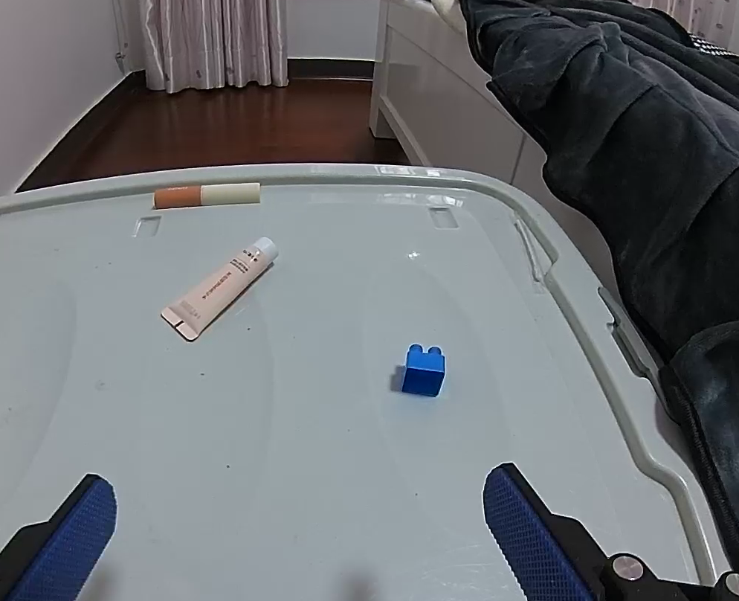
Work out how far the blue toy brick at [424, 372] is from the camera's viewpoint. About 0.225m from the camera.
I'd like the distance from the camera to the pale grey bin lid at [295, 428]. Somewhere near 0.210m.
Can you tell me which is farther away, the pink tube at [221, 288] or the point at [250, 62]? My answer is the point at [250, 62].
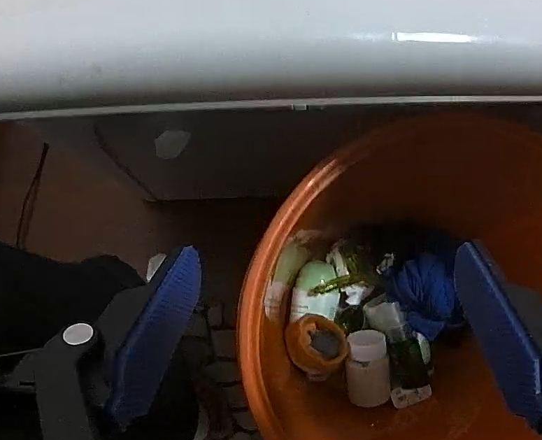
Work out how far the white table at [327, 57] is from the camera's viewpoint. About 0.149m from the camera.
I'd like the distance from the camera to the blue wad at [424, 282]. Somewhere near 0.365m.
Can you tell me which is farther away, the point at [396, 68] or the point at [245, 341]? My answer is the point at [245, 341].
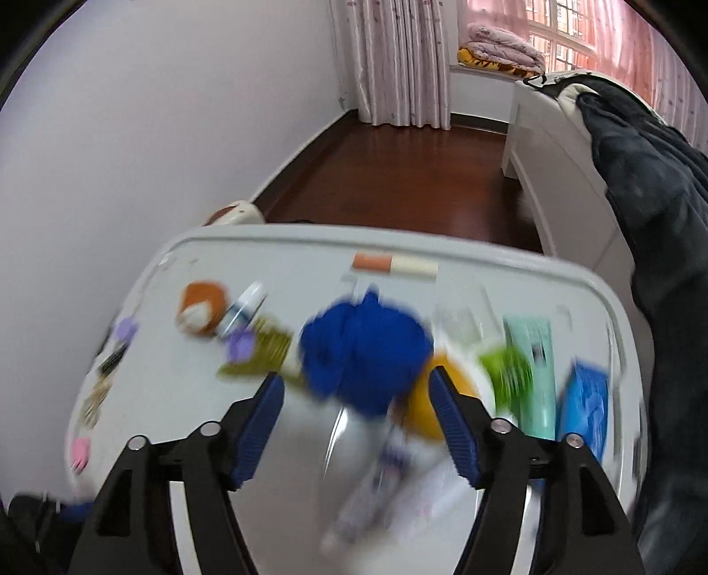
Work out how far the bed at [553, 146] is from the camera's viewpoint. About 0.485m from the camera.
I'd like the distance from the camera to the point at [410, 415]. Somewhere near 0.169m.
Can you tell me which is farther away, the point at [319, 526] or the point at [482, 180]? My answer is the point at [482, 180].
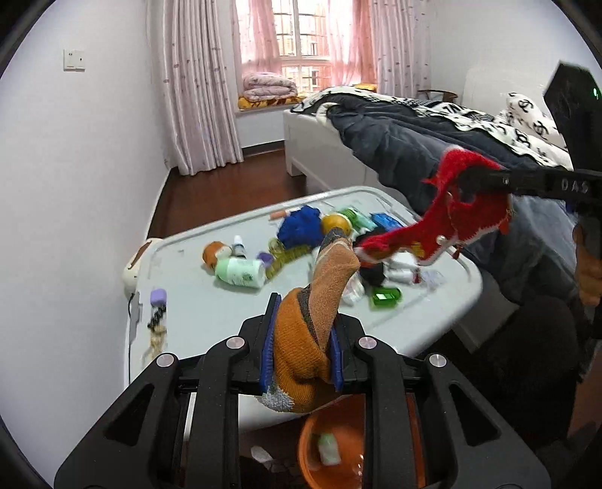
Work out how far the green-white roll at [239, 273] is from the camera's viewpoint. About 0.380m from the camera.
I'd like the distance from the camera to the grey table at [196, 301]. Somewhere near 0.374m.
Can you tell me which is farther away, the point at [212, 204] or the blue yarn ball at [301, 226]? My answer is the point at [212, 204].
